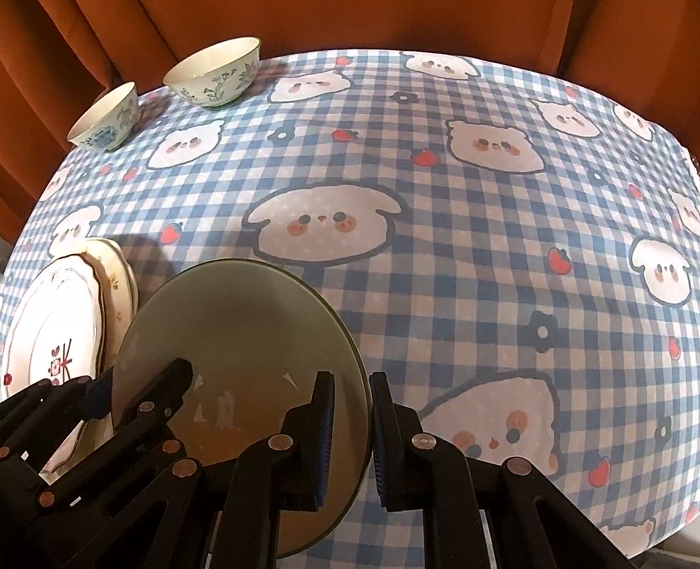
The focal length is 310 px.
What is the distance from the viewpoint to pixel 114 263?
7.05 inches

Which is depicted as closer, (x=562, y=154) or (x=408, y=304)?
(x=408, y=304)

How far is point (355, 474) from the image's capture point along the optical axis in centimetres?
9.7

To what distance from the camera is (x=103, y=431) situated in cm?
12.7

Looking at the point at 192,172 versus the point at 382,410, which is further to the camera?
the point at 192,172

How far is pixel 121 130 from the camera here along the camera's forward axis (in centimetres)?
30.3

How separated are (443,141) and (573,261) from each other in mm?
159

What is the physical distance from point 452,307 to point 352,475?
0.127 meters

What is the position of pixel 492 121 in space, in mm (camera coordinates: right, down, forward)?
(154, -180, 279)

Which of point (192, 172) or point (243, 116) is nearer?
point (192, 172)

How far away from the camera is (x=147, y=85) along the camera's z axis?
0.393 meters

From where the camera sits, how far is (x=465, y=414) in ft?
0.535

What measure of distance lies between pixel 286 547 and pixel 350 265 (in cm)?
17.1

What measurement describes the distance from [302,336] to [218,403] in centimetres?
6.2

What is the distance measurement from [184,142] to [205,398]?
306 millimetres

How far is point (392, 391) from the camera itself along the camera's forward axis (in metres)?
0.173

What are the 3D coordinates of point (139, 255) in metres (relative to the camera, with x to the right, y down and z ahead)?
(-0.190, -0.029, 0.233)

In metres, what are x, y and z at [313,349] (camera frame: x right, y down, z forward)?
(-0.015, 0.027, 0.126)

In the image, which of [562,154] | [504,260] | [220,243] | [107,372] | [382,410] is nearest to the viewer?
[382,410]

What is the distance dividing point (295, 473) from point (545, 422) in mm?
169

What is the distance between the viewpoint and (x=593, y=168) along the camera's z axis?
247mm

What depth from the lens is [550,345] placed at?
0.175 m

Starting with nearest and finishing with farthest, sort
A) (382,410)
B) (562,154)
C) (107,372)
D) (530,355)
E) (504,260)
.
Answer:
1. (382,410)
2. (107,372)
3. (530,355)
4. (504,260)
5. (562,154)
